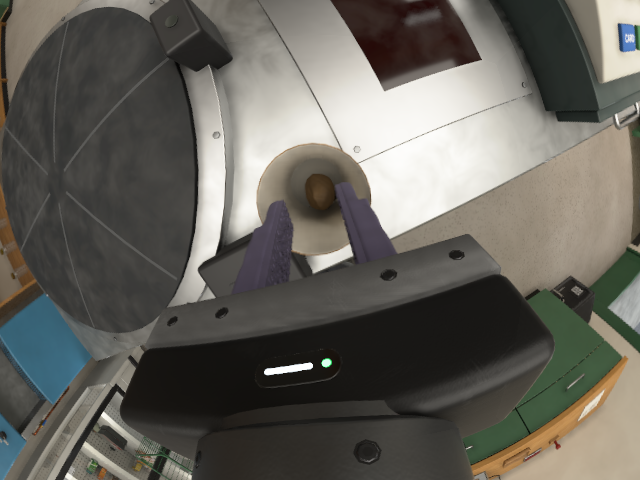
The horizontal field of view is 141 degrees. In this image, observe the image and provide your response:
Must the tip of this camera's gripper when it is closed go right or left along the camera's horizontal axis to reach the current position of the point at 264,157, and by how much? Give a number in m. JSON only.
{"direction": "left", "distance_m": 0.056}

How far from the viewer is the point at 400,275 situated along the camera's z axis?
0.067 metres

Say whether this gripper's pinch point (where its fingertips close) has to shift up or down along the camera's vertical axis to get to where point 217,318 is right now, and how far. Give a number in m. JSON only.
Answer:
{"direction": "down", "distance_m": 0.047}

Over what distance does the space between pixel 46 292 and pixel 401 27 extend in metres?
0.714

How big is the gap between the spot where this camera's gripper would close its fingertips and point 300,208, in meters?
0.091

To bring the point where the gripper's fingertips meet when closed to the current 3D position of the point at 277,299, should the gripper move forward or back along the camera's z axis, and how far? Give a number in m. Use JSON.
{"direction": "back", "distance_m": 0.112}

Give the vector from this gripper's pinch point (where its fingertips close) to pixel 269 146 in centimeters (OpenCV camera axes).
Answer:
(-5.0, -7.7, 8.1)

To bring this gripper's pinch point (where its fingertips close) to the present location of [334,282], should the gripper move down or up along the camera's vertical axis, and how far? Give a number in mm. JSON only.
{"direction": "down", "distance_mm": 35}

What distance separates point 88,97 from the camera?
0.645ft

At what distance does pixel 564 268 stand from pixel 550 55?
6.461 feet

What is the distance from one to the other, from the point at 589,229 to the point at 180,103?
2.405 meters

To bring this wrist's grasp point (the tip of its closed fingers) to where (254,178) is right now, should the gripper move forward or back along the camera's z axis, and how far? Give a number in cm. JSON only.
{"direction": "forward", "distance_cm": 9.3}

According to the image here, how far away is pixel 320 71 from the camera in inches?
9.12

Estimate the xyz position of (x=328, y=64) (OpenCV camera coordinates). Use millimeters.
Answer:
(9, -183, 229)

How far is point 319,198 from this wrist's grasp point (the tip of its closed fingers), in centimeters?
6.9

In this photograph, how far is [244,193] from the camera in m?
0.283

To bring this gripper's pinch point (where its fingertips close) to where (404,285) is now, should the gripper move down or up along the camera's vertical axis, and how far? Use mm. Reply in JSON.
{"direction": "down", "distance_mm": 35}

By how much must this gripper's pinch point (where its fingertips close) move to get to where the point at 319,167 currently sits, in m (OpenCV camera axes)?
(0.004, -0.054, 0.088)

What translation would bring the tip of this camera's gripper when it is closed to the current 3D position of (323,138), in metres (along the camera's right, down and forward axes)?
(0.008, -0.084, 0.078)

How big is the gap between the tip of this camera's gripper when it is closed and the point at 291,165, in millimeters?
76
